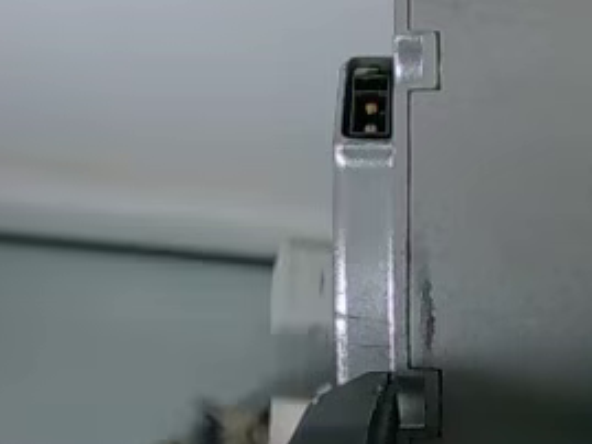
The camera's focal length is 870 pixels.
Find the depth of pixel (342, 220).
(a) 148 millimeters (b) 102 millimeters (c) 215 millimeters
b
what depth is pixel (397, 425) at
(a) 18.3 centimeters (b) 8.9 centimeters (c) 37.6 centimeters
b
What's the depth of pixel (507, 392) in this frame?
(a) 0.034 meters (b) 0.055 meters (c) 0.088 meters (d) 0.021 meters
c
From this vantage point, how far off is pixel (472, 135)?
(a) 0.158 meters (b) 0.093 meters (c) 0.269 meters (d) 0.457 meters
b
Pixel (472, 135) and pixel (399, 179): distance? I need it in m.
0.009 meters
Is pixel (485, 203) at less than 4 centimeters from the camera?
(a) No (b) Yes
a
